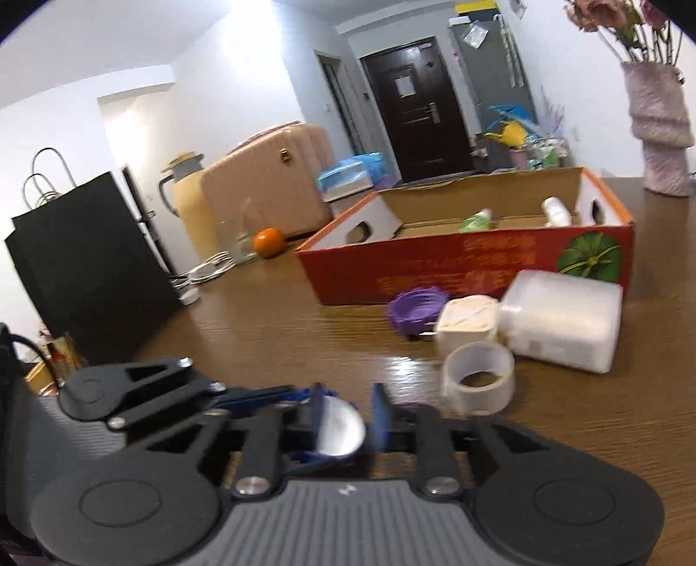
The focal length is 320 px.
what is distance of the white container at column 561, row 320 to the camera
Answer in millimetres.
167 millimetres.
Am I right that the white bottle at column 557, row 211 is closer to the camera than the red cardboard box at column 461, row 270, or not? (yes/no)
No.
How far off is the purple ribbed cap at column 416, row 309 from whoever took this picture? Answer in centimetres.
27.3 centimetres.
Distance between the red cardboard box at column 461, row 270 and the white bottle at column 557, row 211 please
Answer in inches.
7.6 inches.
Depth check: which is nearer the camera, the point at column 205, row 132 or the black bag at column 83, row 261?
The black bag at column 83, row 261.
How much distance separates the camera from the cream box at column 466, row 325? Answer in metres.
0.205 metres.
